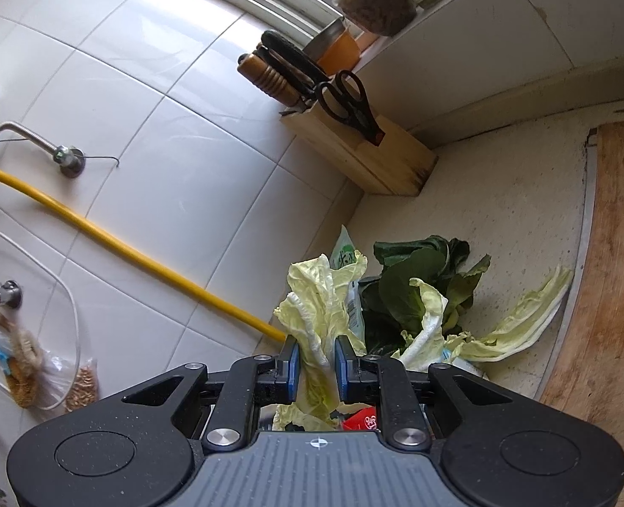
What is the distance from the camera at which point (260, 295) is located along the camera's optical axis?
57.0 centimetres

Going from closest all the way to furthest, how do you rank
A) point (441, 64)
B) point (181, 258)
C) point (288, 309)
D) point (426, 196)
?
point (288, 309)
point (441, 64)
point (426, 196)
point (181, 258)

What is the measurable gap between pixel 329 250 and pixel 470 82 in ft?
1.284

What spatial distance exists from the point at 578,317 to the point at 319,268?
17.9cm

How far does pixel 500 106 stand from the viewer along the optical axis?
33.4 cm

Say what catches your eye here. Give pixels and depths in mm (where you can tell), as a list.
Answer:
- counter (510, 204): 295 mm
- pale cabbage leaf (315, 323): 128 mm
- wooden board (616, 259)

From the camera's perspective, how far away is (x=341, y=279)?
0.147 metres

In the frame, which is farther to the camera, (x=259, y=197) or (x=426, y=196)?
(x=259, y=197)

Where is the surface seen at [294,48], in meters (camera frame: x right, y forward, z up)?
(-0.025, 0.364, 0.277)

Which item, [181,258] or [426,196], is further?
[181,258]

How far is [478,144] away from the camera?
0.388 m

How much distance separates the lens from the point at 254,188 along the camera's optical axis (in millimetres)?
563

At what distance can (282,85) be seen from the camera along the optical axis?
0.370 metres

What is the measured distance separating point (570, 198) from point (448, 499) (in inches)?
12.10

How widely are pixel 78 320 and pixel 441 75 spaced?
0.691m

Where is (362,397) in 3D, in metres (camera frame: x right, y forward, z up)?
(0.015, 0.089, -0.044)

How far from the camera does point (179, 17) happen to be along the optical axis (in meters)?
0.477

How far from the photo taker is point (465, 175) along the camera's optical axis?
38.6 centimetres
